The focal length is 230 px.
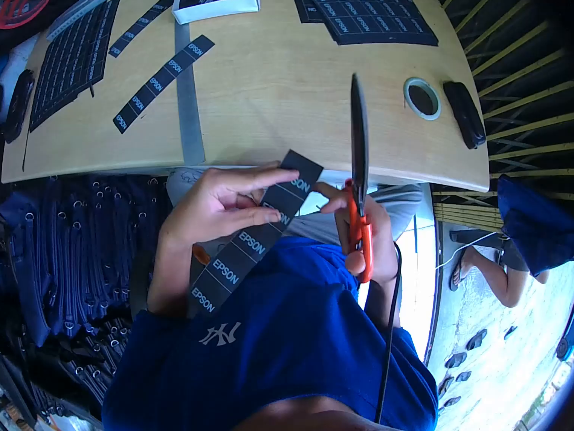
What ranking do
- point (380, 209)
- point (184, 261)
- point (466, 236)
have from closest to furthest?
point (380, 209), point (184, 261), point (466, 236)

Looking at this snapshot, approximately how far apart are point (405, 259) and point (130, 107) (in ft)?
3.965

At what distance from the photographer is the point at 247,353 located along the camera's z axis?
0.195 metres

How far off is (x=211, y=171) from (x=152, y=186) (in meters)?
0.717

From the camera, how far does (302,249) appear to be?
1.609 ft

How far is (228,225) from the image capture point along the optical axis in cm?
22.4

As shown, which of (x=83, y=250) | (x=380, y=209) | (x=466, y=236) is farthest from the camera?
(x=466, y=236)

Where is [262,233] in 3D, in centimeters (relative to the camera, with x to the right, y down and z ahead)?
(-2.5, 1.8, 23.8)

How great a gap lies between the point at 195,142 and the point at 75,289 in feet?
1.760

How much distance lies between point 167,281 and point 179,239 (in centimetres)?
9.1

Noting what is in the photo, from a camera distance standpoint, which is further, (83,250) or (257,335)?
(83,250)

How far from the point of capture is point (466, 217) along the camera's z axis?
0.771 m

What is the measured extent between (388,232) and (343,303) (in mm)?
154

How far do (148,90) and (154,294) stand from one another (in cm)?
30.7

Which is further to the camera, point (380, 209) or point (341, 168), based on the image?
point (341, 168)

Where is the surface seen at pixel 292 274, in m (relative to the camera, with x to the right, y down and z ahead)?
(0.012, 0.114, 0.445)

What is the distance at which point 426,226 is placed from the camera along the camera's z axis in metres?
1.038

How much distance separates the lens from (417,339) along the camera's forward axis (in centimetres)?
109.2

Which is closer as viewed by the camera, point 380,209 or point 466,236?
point 380,209

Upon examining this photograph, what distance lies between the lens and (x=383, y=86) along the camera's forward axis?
0.269 metres

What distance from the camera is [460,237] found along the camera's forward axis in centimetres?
101.7

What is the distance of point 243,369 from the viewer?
0.175 meters

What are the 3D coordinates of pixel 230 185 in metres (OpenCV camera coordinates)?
(-0.052, -0.028, 0.210)
